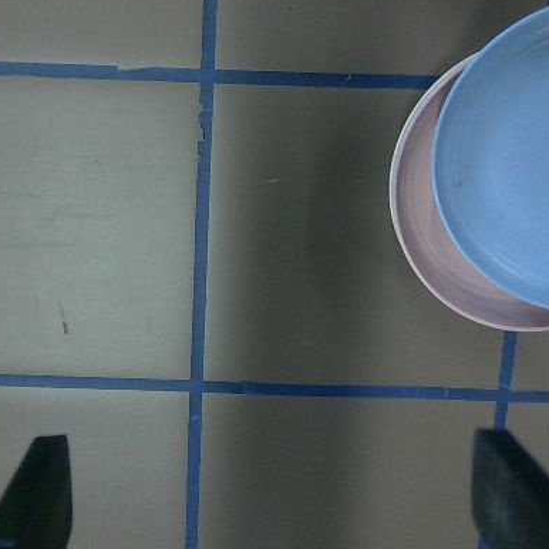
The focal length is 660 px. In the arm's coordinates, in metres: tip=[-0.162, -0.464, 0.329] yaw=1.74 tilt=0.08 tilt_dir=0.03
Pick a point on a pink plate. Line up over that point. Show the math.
Pink plate: at (437, 263)
Spot straight below the gripper: (236, 204)
Error right in the picture ≈ 0.149 m
Error up in the picture ≈ -0.044 m
Picture right, in the arm's axes = (cos(yaw), sin(yaw)) = (cos(1.74), sin(1.74)) = (-0.168, 0.986)
Picture up, in the arm's axes = (-sin(yaw), cos(yaw)) = (-0.986, -0.168)
Move = error right × picture right + error up × picture up = 0.149 × (-0.168, 0.986) + (-0.044) × (-0.986, -0.168) = (0.018, 0.154) m
New position = tip + move = (-0.162, -0.464) + (0.018, 0.154) = (-0.144, -0.310) m
Length of the move = √(0.018² + 0.154²) = 0.155 m
Lined up to begin with (within 0.02 m)? 0.155 ≥ 0.02, so no
